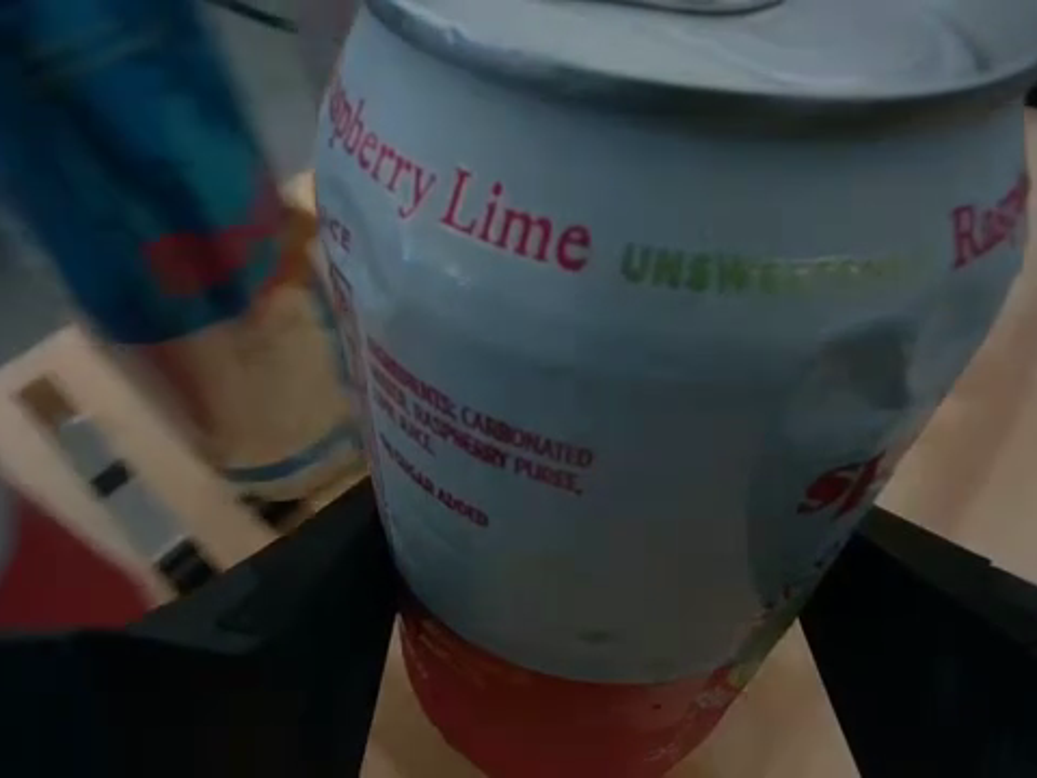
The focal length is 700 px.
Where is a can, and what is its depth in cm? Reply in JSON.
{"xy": [91, 85], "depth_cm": 10.5}
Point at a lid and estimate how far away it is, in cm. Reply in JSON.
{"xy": [787, 52], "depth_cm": 4.8}
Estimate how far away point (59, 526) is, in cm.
14.0
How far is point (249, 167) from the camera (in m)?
0.131
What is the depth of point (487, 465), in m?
0.060
